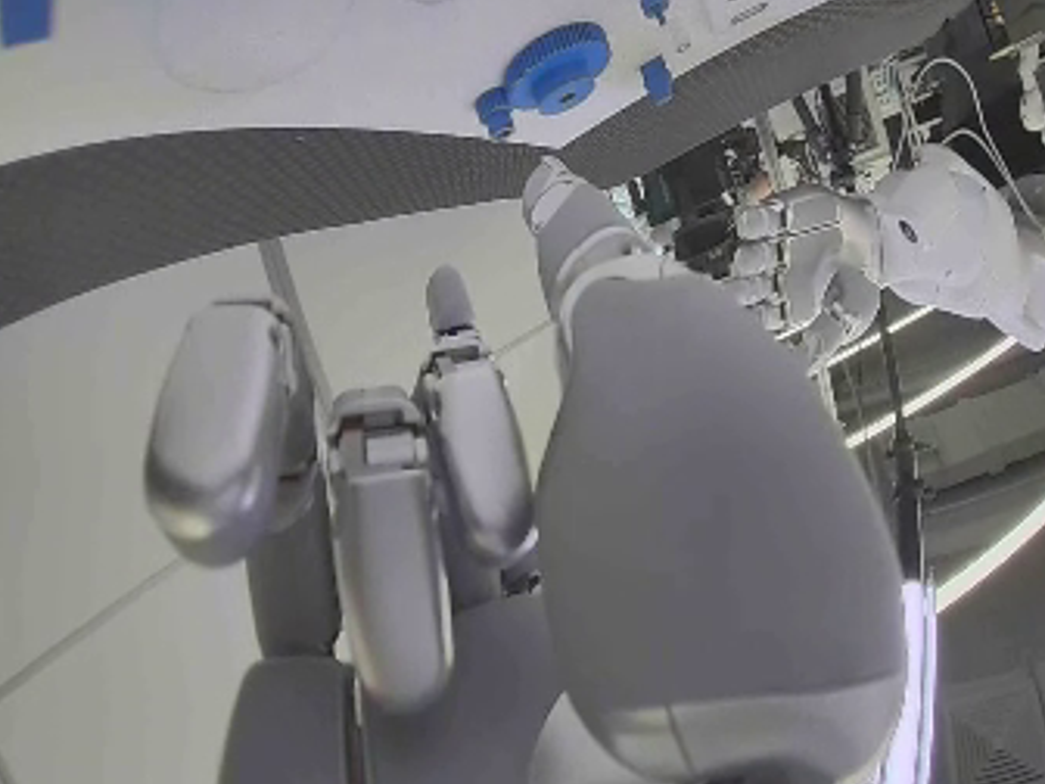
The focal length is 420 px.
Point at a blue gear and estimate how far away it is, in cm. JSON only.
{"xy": [548, 76], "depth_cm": 20.5}
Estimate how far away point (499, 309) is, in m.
1.445
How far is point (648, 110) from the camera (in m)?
0.409
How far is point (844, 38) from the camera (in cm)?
36.2
